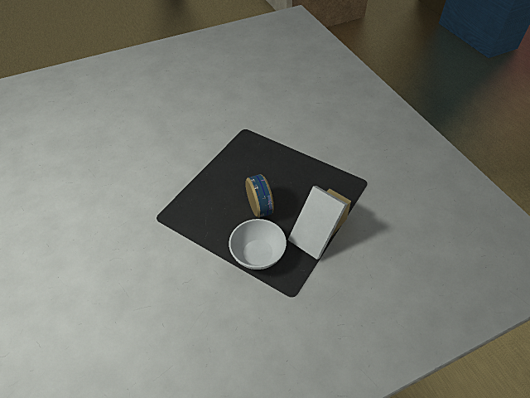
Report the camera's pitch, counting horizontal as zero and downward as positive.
51°.
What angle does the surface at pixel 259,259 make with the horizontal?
2°.
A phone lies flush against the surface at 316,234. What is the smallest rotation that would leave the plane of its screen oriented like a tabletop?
52°.
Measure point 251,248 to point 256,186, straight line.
12.2 cm.
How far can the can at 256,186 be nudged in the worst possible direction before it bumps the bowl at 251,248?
1.2 cm.
